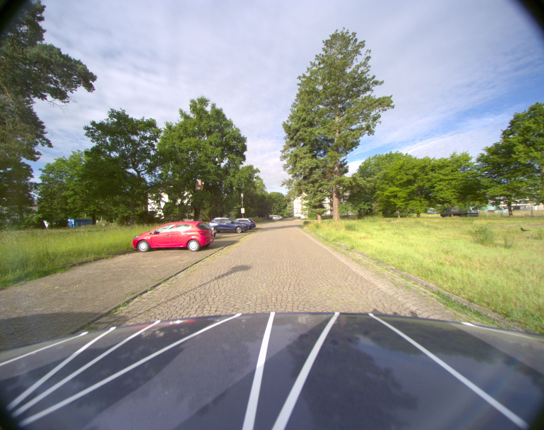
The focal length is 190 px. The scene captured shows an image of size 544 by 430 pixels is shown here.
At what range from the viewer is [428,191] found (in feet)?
115

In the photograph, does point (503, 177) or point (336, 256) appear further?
point (503, 177)

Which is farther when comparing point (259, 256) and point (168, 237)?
point (168, 237)

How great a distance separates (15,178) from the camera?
3504 centimetres

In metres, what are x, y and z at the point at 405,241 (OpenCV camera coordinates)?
(6.86, 1.28, 9.89)

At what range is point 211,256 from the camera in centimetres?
876

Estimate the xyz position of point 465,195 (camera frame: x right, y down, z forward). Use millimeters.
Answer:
(28584, -3204, 28423)

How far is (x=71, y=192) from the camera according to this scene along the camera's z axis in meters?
37.1

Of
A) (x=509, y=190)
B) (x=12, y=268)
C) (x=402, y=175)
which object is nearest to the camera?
(x=12, y=268)

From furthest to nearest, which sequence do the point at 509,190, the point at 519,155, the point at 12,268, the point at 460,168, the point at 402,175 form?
1. the point at 402,175
2. the point at 460,168
3. the point at 509,190
4. the point at 519,155
5. the point at 12,268

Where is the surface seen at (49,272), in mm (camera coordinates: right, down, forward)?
(-7223, 1783, 6166)

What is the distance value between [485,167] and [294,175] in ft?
78.9

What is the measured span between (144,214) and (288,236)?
32.9 m

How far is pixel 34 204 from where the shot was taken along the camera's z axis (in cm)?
3712

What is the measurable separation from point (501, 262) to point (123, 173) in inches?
1302

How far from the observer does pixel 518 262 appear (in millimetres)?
5538

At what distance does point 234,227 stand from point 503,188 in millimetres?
28038

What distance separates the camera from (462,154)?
28.9 m

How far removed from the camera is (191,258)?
8.44m

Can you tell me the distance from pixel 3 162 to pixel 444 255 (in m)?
28.8

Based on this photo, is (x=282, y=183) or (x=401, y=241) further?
(x=282, y=183)

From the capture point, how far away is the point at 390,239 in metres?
11.3

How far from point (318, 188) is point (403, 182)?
1445 centimetres
